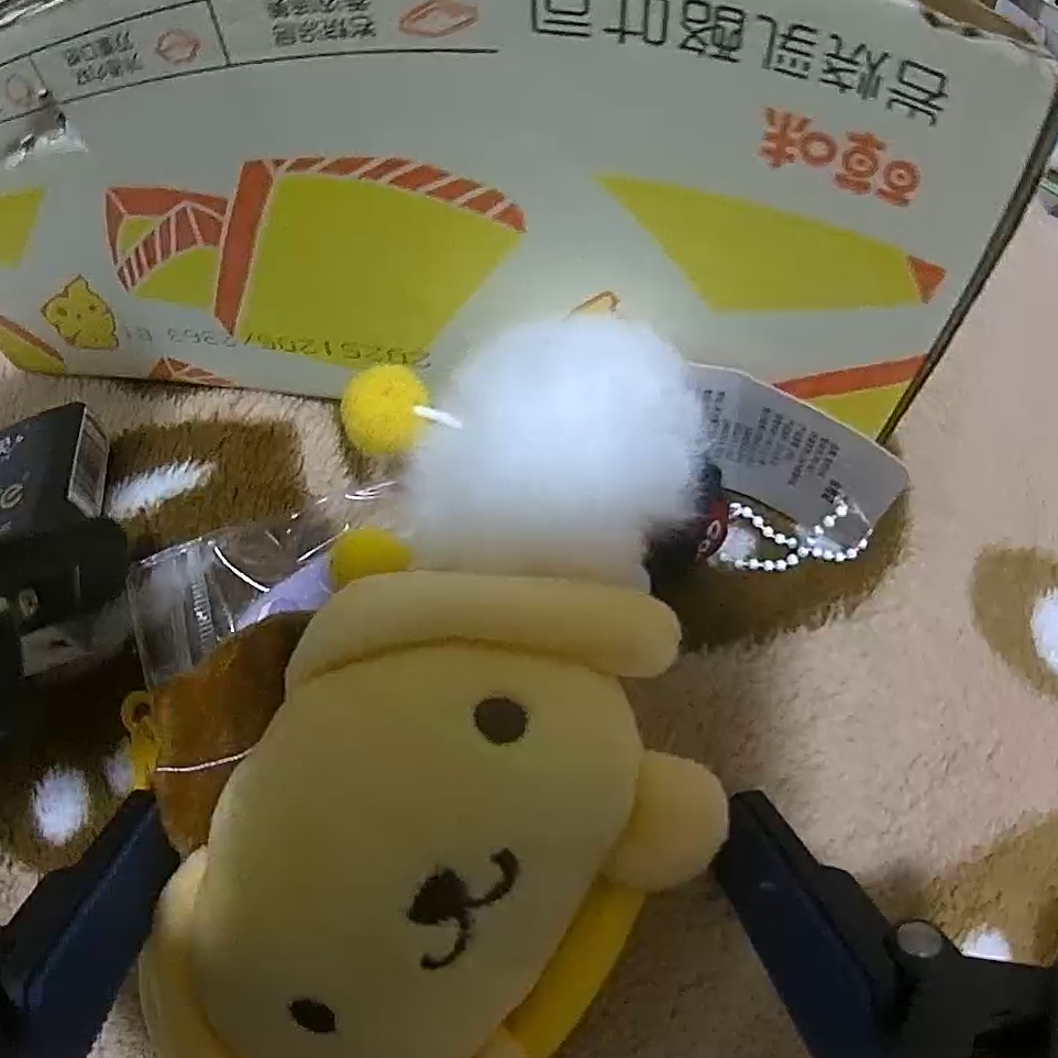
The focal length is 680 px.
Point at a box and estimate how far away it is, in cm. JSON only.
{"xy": [264, 153], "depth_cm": 9.4}
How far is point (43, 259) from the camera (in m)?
0.128
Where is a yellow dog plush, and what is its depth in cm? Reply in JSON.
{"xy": [405, 903], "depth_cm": 7.9}
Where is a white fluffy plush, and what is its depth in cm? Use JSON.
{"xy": [575, 445], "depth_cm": 9.6}
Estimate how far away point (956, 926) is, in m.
0.098
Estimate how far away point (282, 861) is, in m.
0.082
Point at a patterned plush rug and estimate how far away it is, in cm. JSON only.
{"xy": [960, 759], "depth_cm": 11.2}
